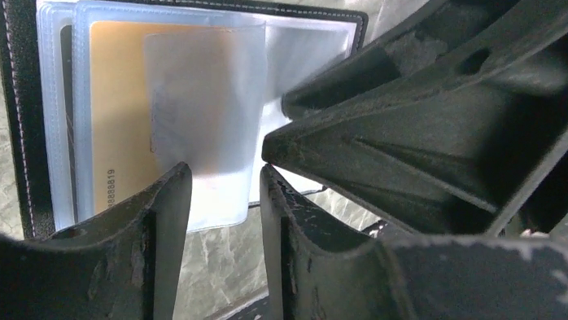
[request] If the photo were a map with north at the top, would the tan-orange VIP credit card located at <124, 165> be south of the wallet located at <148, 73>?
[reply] yes
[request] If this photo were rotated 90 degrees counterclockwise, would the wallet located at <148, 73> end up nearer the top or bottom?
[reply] bottom
